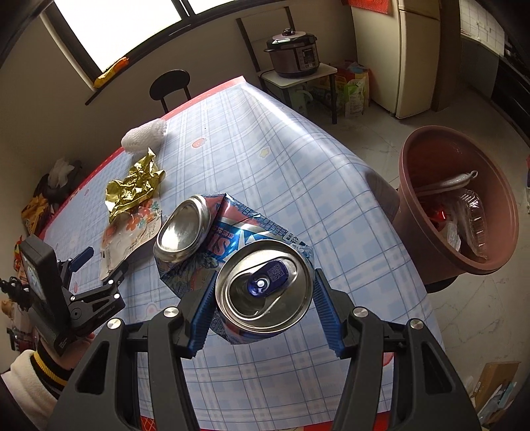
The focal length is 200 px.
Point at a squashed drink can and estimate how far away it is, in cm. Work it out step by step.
Pixel: (231, 261)
Opposite edges: (216, 302), (314, 274)
Span in the image = √((314 - 216)² + (302 - 274)²) = 102 px
Real span ≈ 5.1 cm
Depth = focal length × real span / span in the image = 200 × 5.1 / 102 = 10.0 cm
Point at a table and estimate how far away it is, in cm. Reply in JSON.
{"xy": [282, 172], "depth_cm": 22.0}
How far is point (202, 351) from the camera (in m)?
0.168
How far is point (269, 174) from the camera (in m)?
0.231
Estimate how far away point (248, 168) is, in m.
0.256
